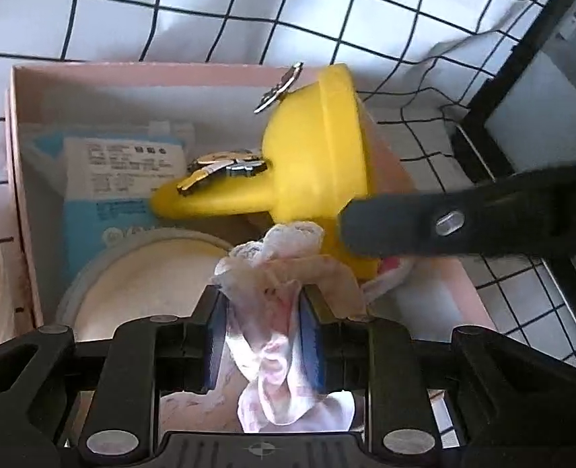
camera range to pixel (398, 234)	14.5 centimeters
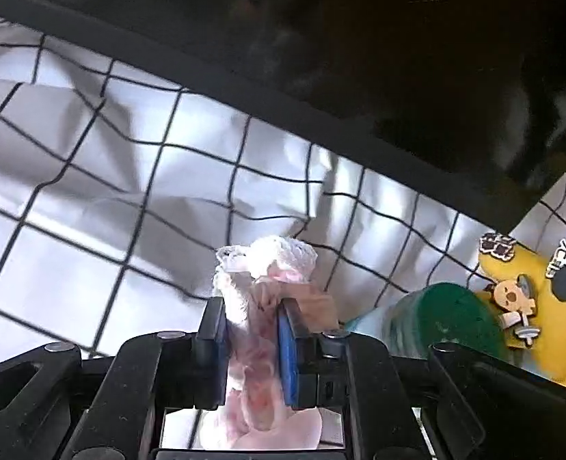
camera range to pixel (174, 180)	28.3 centimeters
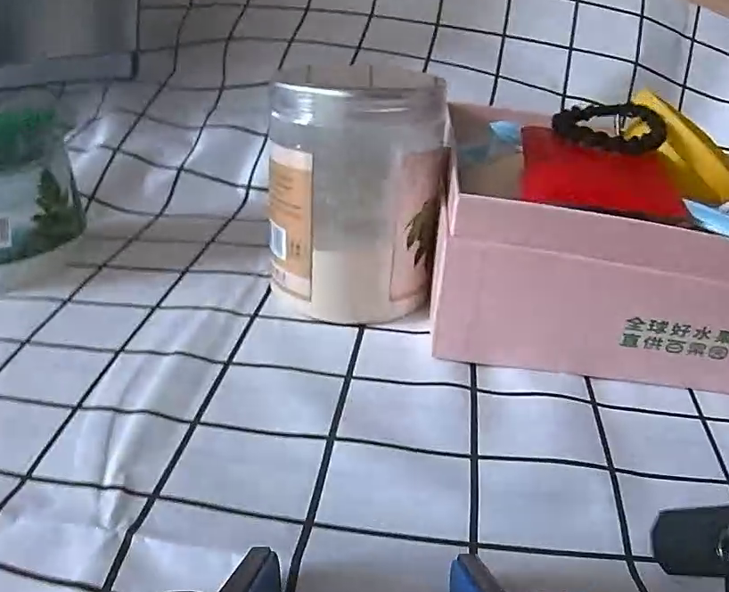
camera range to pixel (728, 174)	29.8 centimeters
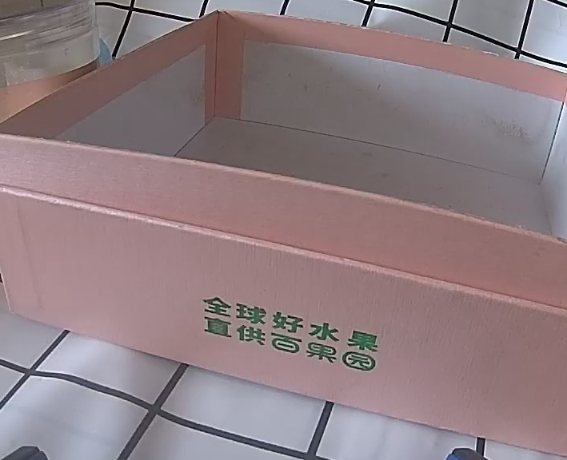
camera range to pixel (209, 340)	14.4 centimeters
